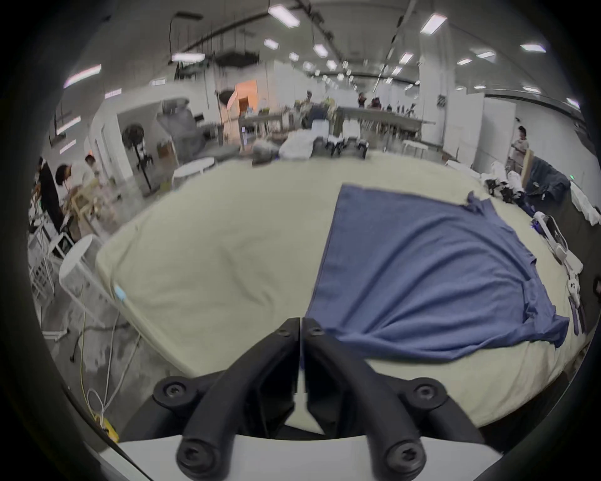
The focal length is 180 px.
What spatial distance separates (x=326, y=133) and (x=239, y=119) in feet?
7.04

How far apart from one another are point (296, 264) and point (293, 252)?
25 mm

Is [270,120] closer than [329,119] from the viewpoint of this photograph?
No

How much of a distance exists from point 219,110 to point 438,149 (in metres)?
7.84

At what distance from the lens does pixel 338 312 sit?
7.91 inches

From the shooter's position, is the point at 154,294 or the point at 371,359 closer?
the point at 371,359

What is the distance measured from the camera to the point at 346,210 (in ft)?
1.25

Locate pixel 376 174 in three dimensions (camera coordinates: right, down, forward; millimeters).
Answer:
(274, -241, 576)

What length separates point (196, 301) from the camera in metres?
0.21

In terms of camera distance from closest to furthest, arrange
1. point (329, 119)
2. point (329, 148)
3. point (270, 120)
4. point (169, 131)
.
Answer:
point (329, 148) → point (169, 131) → point (329, 119) → point (270, 120)

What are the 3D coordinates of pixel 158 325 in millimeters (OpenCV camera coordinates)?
(-197, 117, 174)

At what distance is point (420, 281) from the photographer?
0.735ft

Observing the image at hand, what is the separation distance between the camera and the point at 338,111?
1762 millimetres

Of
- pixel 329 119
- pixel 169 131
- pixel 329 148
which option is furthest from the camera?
pixel 329 119

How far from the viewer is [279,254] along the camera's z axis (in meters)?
0.28

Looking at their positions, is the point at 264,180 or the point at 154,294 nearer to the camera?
the point at 154,294

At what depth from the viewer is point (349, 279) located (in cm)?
23.9

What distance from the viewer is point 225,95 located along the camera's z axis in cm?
462.6

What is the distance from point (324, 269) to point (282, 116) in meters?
2.53

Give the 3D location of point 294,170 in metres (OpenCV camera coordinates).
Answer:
(-0.024, -0.253, 0.609)

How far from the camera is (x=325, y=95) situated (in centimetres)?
514.3

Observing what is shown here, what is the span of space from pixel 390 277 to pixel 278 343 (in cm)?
21.3

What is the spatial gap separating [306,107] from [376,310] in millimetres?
2372
